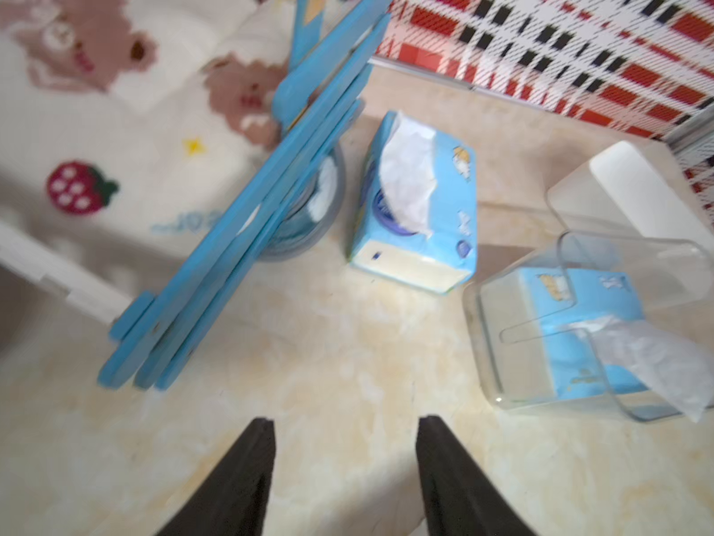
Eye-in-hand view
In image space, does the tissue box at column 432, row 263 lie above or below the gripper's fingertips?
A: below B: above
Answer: B
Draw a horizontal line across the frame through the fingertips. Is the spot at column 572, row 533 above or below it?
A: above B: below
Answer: B
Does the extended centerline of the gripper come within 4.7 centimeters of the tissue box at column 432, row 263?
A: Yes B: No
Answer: B
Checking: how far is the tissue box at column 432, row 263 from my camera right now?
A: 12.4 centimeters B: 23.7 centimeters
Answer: B
